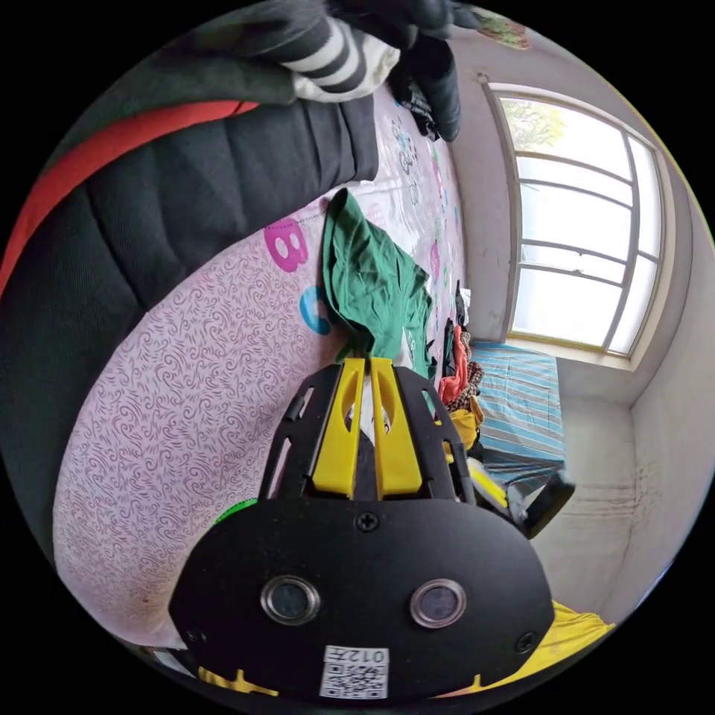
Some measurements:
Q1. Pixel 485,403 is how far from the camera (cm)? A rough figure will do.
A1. The camera is separated from pixel 485,403 by 149cm.

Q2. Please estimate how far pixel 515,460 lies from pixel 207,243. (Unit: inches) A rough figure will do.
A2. Pixel 515,460 and pixel 207,243 are 70in apart.

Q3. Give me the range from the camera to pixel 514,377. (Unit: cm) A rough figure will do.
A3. The depth of pixel 514,377 is 159cm.

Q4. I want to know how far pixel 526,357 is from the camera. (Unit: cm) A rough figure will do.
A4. The z-distance from the camera to pixel 526,357 is 169cm.

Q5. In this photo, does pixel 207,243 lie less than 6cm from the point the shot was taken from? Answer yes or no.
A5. no

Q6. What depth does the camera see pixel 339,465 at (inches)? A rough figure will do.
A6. The z-distance from the camera to pixel 339,465 is 3in.

